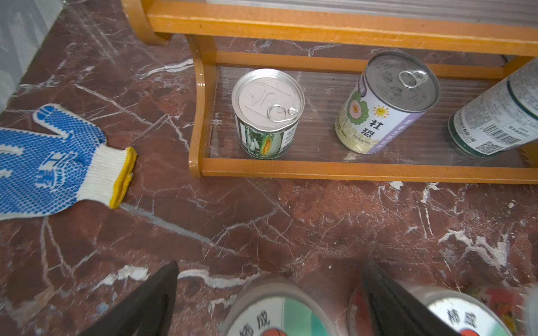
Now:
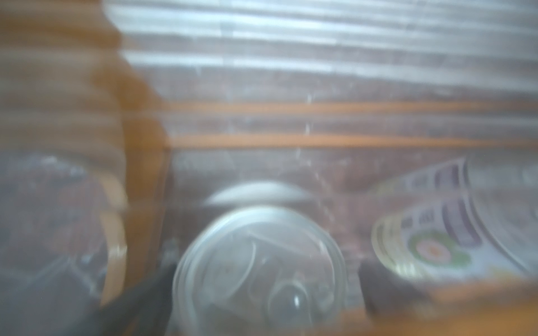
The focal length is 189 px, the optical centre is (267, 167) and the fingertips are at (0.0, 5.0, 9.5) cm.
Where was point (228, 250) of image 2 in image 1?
[252, 87]
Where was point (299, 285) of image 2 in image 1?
[281, 103]
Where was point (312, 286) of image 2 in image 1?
[286, 104]
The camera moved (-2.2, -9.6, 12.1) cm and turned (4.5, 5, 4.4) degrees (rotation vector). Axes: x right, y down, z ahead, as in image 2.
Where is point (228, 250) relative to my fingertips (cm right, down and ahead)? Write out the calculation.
In image 1: (252, 87)
Lens distortion: small, but non-square pixels can throw off triangulation
Depth by eye ≈ 8.4 cm
Right of the camera ≈ -1.7 cm
Down from the camera ≈ 3.5 cm
Offset = (right, down, depth) − fingertips = (-1.7, 3.5, 8.4) − (0.0, 5.0, 9.5) = (-1.7, -1.5, -1.1) cm
Between the fingers? no
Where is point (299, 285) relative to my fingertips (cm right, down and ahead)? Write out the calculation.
In image 1: (281, 103)
Lens distortion: small, but non-square pixels can throw off triangulation
Depth by eye ≈ 8.3 cm
Right of the camera ≈ 1.4 cm
Down from the camera ≈ 4.9 cm
Offset = (right, down, depth) − fingertips = (1.4, 4.9, 8.3) − (0.0, 5.0, 9.5) = (1.4, -0.1, -1.2) cm
Between the fingers? yes
